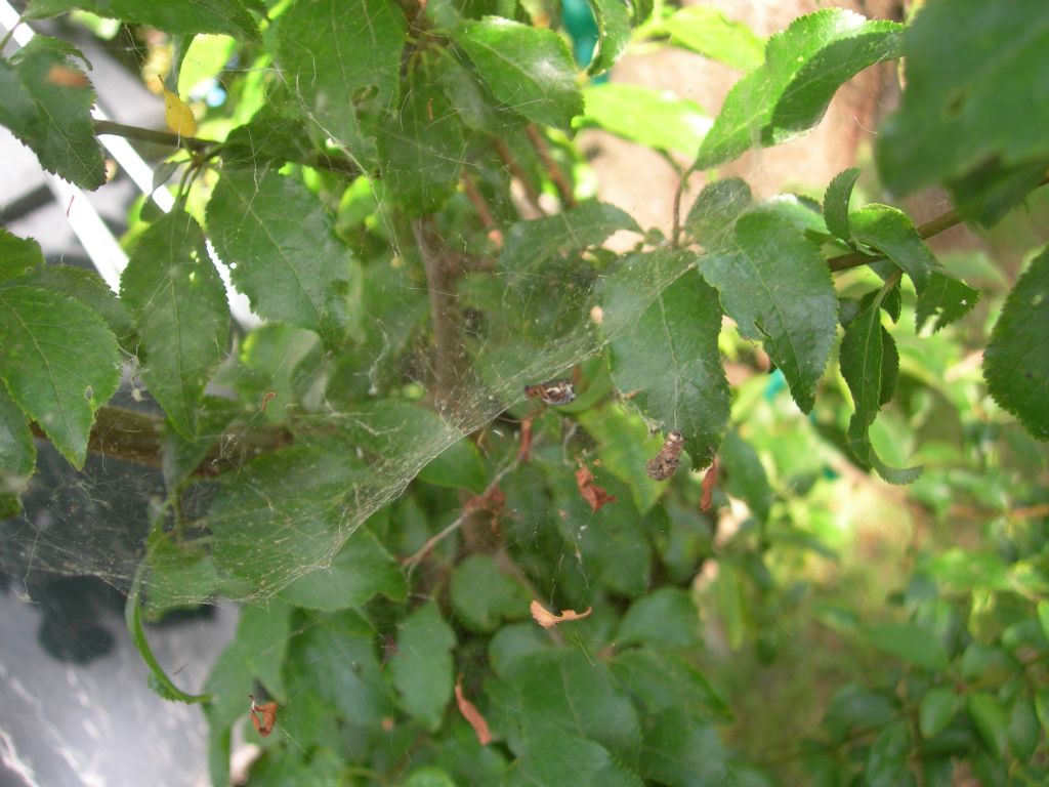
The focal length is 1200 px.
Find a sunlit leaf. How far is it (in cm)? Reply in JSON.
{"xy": [525, 70], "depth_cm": 27.9}
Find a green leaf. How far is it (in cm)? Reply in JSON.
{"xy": [177, 315], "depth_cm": 27.9}
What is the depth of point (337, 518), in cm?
31.6
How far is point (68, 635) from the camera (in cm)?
39.4
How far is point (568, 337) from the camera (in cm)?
31.0
